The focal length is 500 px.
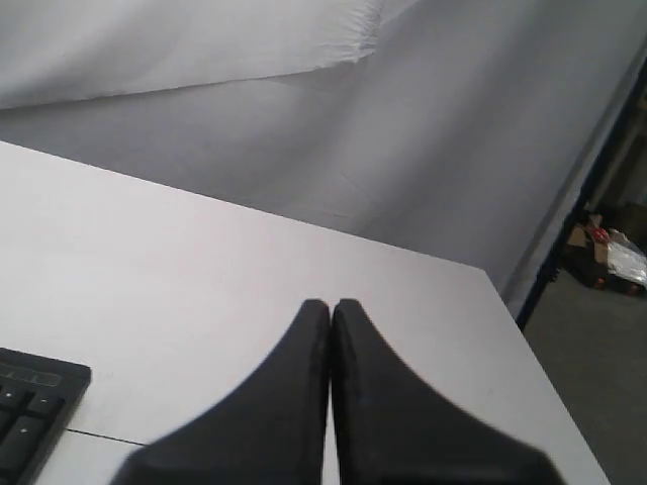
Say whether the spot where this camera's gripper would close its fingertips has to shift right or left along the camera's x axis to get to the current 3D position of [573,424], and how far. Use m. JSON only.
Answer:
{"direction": "right", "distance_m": 0.236}

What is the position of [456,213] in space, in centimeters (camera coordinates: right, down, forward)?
(27.2, -1.7, 101.8)

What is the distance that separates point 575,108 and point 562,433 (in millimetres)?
678

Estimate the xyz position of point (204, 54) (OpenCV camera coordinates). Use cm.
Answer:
(-21.3, -30.3, 90.2)

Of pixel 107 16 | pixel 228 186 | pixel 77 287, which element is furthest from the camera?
pixel 228 186

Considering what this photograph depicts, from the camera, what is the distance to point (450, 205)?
3.317 ft

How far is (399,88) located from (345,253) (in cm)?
39.9

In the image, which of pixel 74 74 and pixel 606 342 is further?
pixel 606 342

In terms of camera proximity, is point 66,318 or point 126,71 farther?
point 126,71

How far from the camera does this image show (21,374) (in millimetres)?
314

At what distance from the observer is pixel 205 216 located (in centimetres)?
64.1

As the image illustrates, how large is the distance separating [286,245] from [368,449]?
585mm

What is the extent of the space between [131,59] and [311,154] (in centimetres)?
36.7

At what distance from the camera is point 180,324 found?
1.438 feet

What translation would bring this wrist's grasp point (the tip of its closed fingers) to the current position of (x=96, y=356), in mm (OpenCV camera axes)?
(-172, 67, 258)

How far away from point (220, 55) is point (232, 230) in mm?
422

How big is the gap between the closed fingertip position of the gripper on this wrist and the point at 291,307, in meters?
0.398

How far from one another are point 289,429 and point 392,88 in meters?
0.910

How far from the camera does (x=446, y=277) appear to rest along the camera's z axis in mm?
691

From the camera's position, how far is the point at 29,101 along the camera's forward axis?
36.40 inches

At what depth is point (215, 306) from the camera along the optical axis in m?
0.477

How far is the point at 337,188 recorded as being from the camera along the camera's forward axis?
100.3cm

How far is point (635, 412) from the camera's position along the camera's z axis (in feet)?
6.357

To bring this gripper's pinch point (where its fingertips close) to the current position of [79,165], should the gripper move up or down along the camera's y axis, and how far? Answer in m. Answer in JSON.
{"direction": "up", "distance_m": 0.110}

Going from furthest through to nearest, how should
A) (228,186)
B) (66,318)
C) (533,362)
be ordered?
(228,186) > (533,362) > (66,318)

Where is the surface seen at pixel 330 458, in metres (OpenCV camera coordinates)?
(0.005, 0.168, 0.358)

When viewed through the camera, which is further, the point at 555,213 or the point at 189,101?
the point at 555,213
